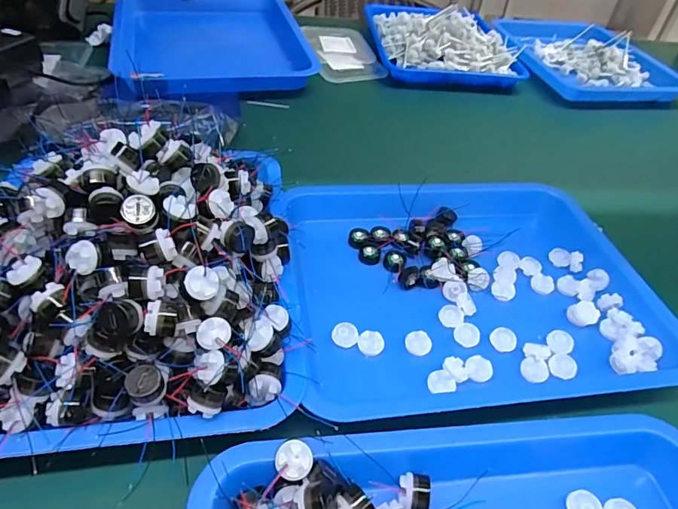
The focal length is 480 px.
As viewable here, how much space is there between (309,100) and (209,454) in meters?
0.550

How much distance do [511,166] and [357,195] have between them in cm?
29.0

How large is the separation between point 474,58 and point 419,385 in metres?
0.616

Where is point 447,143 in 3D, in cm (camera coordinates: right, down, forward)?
(15.4, -15.8, 68.0)

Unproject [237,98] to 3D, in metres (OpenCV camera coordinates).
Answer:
(-0.145, -0.224, 0.685)

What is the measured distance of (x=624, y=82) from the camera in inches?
32.68

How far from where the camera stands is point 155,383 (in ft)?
0.952

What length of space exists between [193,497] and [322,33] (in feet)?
2.684

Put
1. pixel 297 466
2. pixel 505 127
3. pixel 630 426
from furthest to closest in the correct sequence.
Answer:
1. pixel 505 127
2. pixel 630 426
3. pixel 297 466

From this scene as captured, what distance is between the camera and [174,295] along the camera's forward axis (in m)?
0.308

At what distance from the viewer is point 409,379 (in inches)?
14.53

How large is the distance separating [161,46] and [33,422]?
2.302ft

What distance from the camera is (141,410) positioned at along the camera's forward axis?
29.9cm

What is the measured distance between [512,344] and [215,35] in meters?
0.757

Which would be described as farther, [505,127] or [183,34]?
[183,34]

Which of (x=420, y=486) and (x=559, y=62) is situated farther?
(x=559, y=62)

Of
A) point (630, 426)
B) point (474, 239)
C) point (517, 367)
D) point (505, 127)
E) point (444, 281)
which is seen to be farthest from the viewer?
point (505, 127)

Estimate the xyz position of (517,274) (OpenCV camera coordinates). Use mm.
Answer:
(170, 19, 455)

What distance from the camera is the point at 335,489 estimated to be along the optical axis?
27.5 cm

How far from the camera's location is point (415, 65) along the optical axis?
0.789 meters

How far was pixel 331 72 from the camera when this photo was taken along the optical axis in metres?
0.770

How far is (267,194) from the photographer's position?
47.0cm
